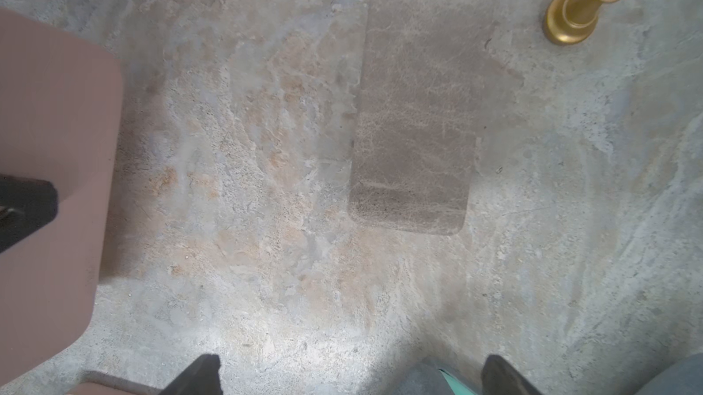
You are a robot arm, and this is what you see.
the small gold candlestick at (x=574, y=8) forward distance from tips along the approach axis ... 13 cm.
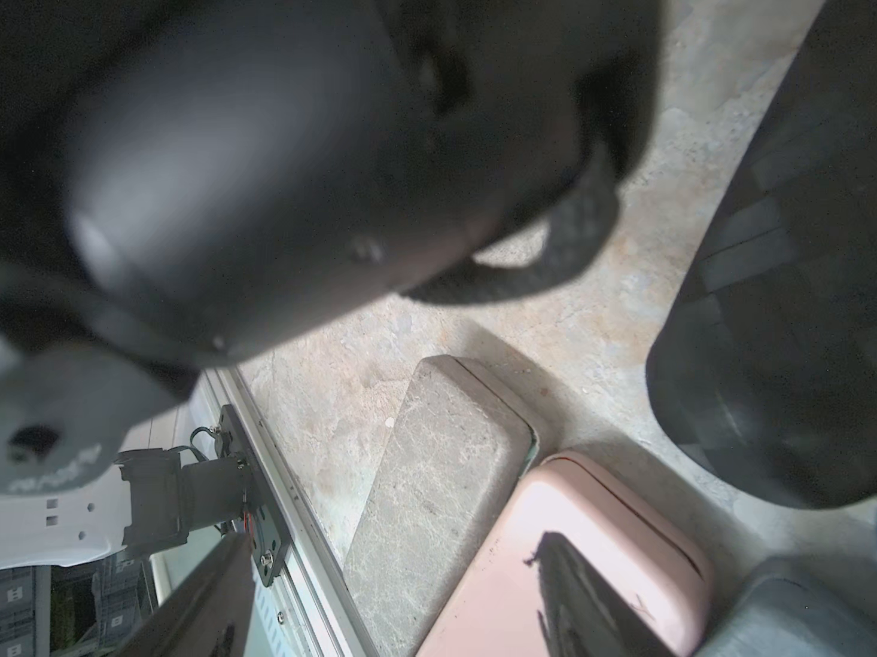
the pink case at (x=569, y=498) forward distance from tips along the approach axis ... 4 cm.
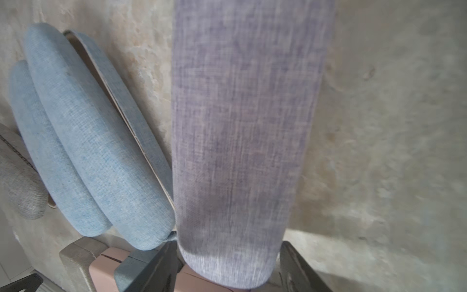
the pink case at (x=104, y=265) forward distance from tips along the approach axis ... 6 cm.
